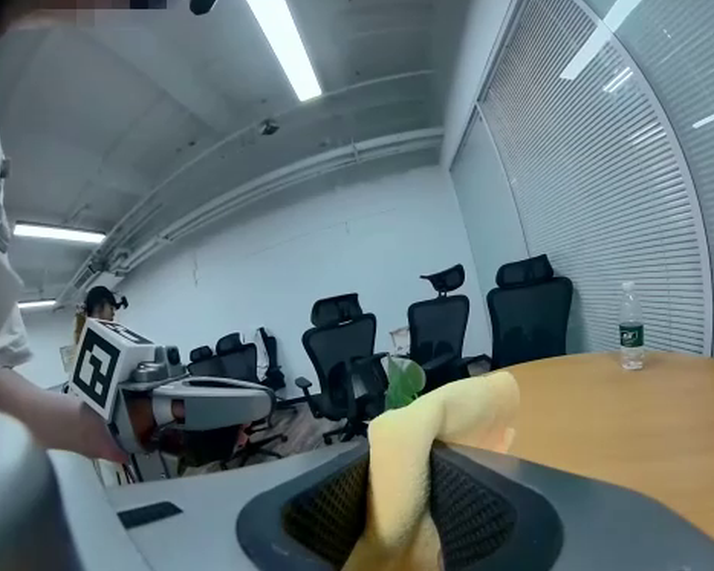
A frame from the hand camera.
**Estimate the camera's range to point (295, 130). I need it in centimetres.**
275.8 centimetres

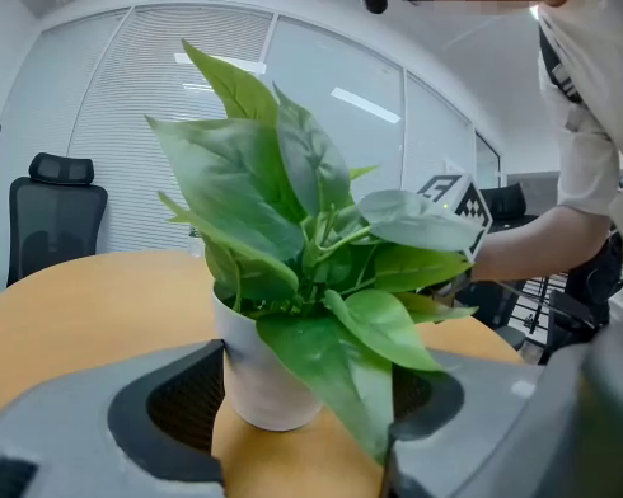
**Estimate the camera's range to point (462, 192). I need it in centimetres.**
15.7 centimetres

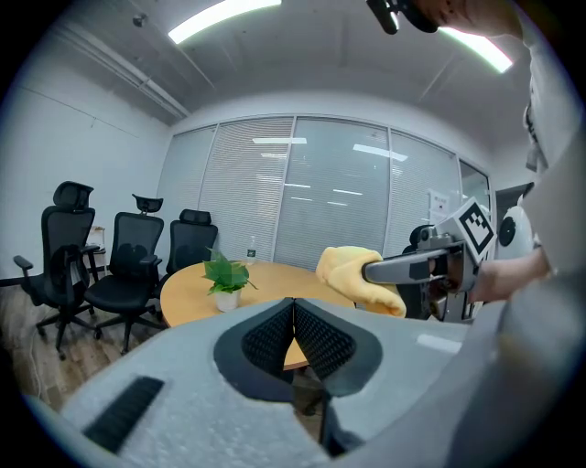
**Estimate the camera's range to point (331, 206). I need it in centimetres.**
135.1 centimetres

